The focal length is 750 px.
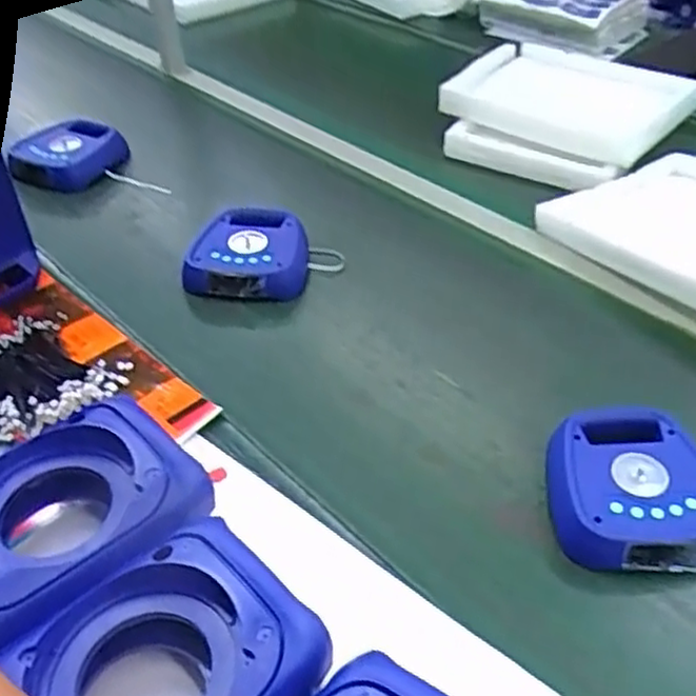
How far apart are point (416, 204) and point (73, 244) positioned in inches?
18.64

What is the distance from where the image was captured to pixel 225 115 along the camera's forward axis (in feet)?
3.992

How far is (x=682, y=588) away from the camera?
64.9 centimetres

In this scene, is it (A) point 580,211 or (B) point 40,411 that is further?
(A) point 580,211

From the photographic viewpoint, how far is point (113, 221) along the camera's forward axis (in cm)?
106.4

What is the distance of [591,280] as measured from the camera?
94.8 centimetres

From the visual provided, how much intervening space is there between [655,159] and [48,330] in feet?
2.670

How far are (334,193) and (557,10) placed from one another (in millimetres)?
445

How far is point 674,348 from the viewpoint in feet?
2.830

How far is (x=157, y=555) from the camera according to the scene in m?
0.564

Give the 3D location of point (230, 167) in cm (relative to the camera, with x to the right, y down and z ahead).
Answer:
(-18.8, -28.7, 120.7)

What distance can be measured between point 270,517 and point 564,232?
53.0 cm

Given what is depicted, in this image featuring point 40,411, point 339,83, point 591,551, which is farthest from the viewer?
point 339,83

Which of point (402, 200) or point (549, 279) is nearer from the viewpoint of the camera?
point (549, 279)

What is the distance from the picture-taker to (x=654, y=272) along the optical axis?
87.1cm

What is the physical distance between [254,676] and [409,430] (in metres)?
0.336

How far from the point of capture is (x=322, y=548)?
0.684m

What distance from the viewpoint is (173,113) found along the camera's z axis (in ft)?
4.065

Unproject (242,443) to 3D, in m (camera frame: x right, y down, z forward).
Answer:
(-0.108, 0.098, 0.770)

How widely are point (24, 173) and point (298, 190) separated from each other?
1.274ft

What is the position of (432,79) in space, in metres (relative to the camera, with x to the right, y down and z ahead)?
(0.127, -0.403, 1.136)

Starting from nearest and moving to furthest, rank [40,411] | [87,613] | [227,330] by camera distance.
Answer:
[87,613], [40,411], [227,330]

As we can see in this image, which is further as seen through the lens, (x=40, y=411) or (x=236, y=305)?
(x=236, y=305)
